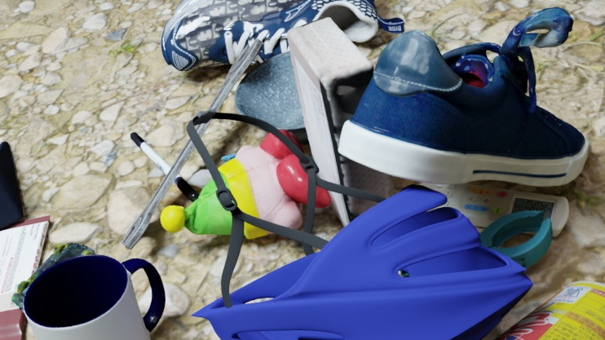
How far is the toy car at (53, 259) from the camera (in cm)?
68.4
